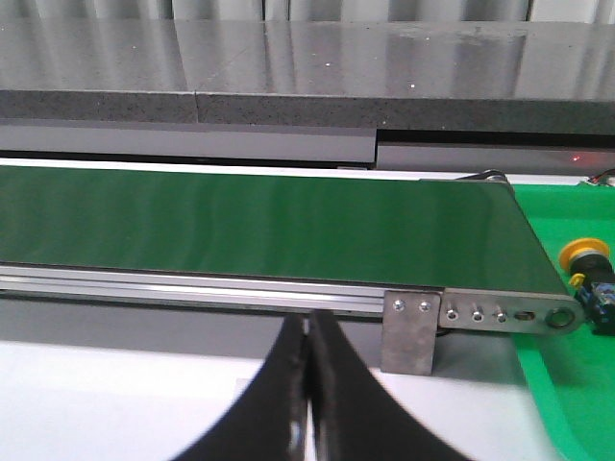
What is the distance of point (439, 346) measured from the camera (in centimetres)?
34.1

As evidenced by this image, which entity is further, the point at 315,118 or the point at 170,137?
the point at 170,137

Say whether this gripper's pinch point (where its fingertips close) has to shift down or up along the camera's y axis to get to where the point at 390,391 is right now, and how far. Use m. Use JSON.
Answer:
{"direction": "down", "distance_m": 0.080}

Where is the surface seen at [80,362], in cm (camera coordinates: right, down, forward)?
(-15.6, 9.9, 33.1)

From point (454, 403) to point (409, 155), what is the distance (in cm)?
35.7

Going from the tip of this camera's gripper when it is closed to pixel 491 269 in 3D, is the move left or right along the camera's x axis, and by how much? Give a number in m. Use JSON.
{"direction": "right", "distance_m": 0.116}

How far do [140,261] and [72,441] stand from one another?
0.111 m

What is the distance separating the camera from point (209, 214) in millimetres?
367

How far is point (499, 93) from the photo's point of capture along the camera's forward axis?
0.548 metres

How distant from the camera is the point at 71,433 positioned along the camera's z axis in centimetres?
28.4

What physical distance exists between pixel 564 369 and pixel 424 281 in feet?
0.392

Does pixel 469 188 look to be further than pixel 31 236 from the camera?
Yes

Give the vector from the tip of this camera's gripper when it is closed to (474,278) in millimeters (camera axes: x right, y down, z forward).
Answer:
(102, 4, 177)

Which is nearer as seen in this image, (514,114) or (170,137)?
(514,114)

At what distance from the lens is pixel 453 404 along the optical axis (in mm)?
299

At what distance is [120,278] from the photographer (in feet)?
1.009

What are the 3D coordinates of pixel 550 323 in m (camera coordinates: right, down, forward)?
(0.146, 0.062, 0.284)

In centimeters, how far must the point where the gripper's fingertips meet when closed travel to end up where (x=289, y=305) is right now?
18.9

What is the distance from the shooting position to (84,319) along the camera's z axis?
1.213 ft

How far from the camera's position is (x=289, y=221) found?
358 millimetres

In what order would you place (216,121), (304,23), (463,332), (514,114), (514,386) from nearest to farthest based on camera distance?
(514,386) < (463,332) < (514,114) < (216,121) < (304,23)

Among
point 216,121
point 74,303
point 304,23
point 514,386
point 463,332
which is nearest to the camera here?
point 514,386

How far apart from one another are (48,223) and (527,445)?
0.355 meters

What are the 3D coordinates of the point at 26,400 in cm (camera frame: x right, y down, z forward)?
(-17.7, 11.5, 30.4)

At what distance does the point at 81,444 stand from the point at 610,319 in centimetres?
35.5

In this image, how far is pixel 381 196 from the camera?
1.275 ft

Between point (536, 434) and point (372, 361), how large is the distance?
10.5 cm
